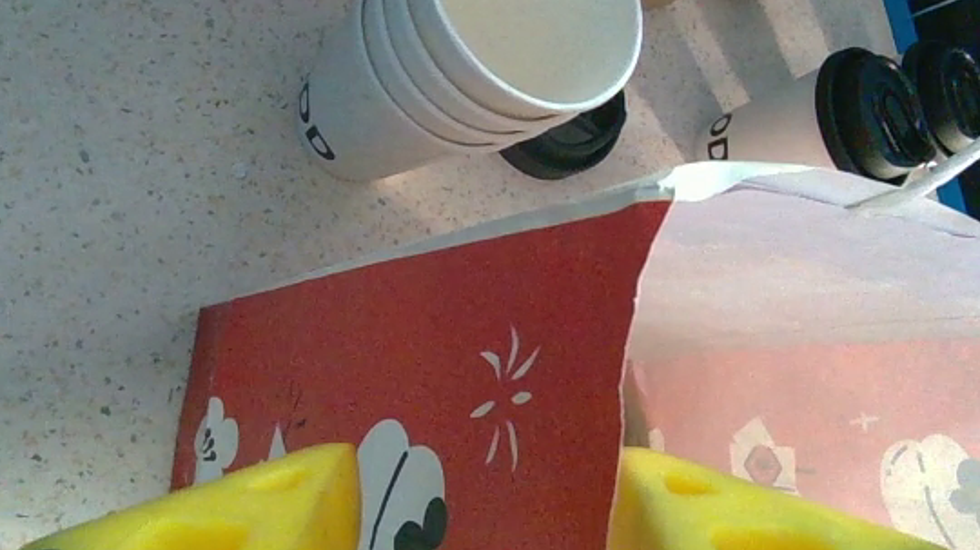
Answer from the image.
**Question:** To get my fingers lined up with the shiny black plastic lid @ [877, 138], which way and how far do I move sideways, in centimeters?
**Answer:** right: 22.1 centimeters

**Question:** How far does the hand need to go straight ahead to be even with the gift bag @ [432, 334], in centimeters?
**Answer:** 3.9 centimeters

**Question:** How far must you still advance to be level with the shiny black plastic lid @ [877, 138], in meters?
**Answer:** 0.310 meters

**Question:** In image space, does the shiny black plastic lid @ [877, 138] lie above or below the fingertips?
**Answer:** above

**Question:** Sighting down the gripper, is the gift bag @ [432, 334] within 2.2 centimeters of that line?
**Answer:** yes

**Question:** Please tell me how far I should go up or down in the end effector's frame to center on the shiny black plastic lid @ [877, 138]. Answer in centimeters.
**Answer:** down: 6.4 centimeters

